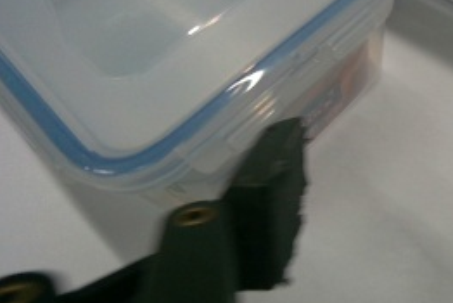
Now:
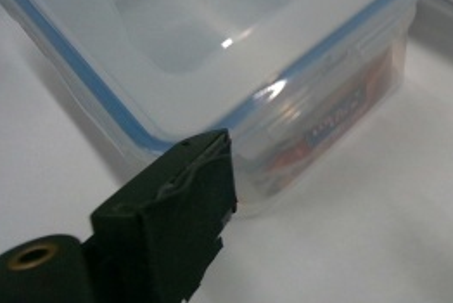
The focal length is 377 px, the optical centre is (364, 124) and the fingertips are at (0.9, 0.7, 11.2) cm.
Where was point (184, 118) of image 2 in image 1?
[131, 130]
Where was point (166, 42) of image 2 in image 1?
[111, 38]
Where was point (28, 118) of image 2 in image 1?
out of view
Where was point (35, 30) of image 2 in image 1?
out of view
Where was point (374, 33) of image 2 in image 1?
[348, 27]
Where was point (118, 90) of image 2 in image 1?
[51, 98]
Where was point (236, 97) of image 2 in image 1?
[191, 103]
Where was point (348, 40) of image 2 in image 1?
[319, 36]
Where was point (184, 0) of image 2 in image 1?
out of view
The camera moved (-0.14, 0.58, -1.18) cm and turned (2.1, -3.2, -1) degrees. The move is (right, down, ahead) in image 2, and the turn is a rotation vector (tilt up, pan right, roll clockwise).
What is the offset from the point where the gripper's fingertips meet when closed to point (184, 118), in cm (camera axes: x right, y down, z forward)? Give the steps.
In image 1: (131, 130)
Lens distortion: small
With the camera's turn undone = (131, 130) rotated by (-2.1, 3.2, 1) degrees = (159, 140)
Parallax in x = 159 - 184 = -25 px
Pixels from centre = 159 - 364 = -205 px
Depth = (focal length * move right - pixels from centre * move ahead) / parallax = (377 * (-0.14) - (-205) * (-1.18)) / (-25) = (-52.78 - 241.9) / (-25) = -294.68 / (-25) = 11.8 cm
Right of the camera = (x - centre x) * depth / focal length = (184 - 364) * 11.8 / 377 = -5.6 cm
Down from the camera = (y - centre y) * depth / focal length = (118 - 124) * 11.8 / 377 = -0.2 cm
Offset = (right, down, depth) - fingertips = (-5.6, -0.2, 11.8) - (0.9, 0.7, 11.2) = (-6.5, -0.9, 0.6) cm
Is that point where the fingertips would close? no
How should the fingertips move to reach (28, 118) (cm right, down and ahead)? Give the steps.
In image 1: out of view, so can't triangulate
Estimated depth ~ 20.3 cm
Right of the camera ~ -18.3 cm
Down from the camera ~ -0.3 cm
Offset = (right, down, depth) - fingertips = (-18.3, -0.3, 20.3) - (0.9, 0.7, 11.2) = (-19.2, -1.0, 9.1) cm
Is that point where the fingertips would close? no
